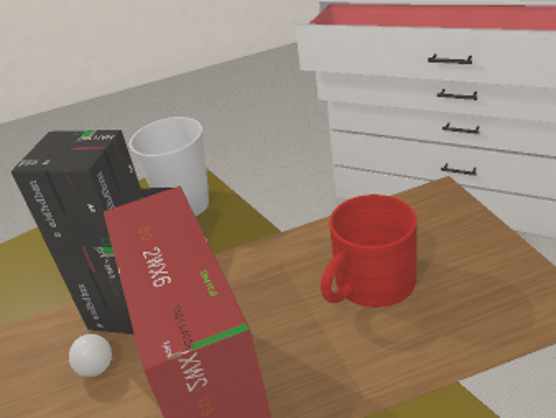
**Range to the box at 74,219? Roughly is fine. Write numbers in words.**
Fifty centimetres

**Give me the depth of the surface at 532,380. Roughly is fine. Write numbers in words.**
One hundred fifty-two centimetres

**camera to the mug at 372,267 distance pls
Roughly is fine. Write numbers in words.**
Fifty-five centimetres

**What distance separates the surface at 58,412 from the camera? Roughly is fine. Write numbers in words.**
Fifty-three centimetres

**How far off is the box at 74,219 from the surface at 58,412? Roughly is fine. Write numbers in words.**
Eighteen centimetres

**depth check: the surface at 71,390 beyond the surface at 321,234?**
No

